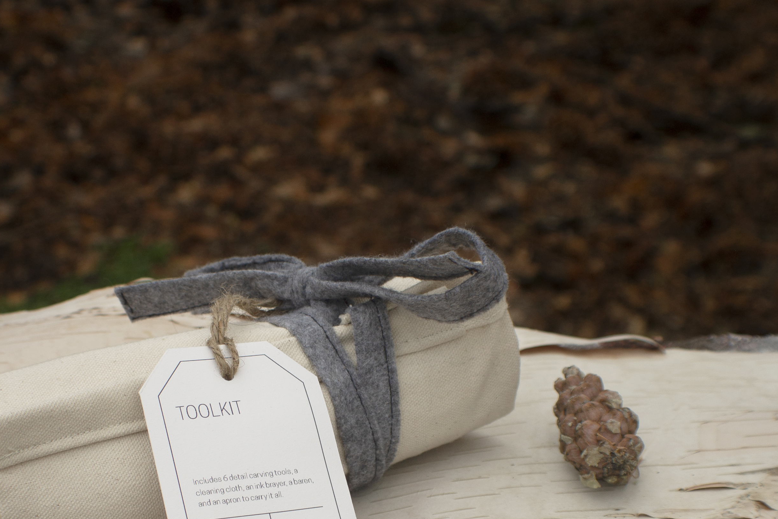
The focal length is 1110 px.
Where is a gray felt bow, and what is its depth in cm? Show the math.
Pixel: (324, 311)
Edges: (120, 298), (492, 304)
Size in the image = √((492 − 120)² + (304 − 298)²) = 372 px
Actual size ≈ 15.9 cm
Distance = focal length × actual size ÷ size in the image = 1110 × 15.9 ÷ 372 = 47.4 cm
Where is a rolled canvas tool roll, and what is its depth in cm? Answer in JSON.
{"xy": [332, 323], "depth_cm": 48.2}
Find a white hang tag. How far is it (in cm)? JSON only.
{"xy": [251, 481], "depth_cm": 44.1}
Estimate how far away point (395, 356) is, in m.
0.480
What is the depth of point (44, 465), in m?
0.424
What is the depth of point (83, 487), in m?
0.430
